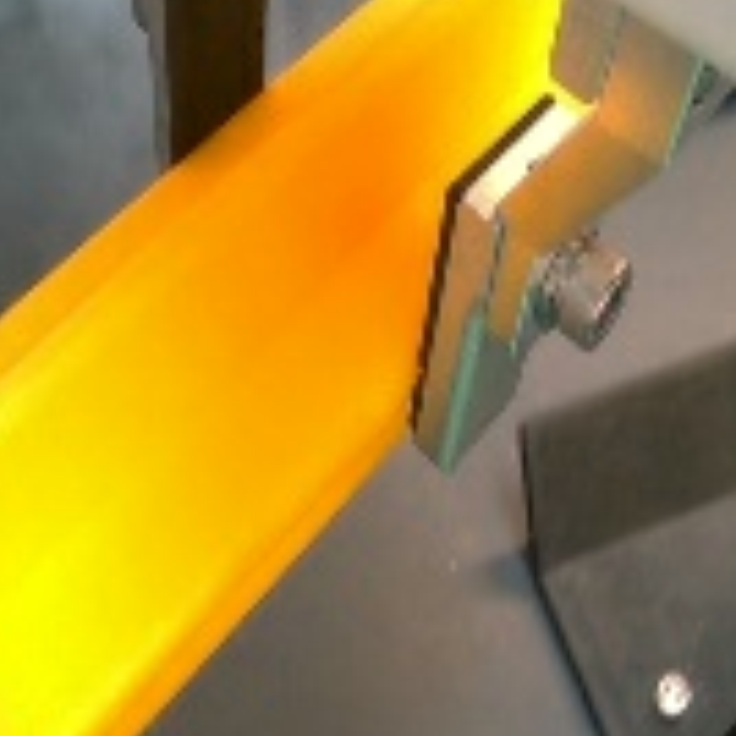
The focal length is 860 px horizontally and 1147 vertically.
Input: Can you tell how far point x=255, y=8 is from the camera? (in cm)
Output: Looks like 15.8 centimetres.
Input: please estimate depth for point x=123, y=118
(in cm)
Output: The camera is 35.2 centimetres from point x=123, y=118.
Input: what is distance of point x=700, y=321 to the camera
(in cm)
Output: Roughly 37.4 centimetres.
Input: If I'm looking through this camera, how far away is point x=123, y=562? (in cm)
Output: Point x=123, y=562 sits about 12.1 centimetres away.
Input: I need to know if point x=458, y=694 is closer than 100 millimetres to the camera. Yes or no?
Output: no
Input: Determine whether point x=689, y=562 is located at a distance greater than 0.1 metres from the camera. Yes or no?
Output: yes
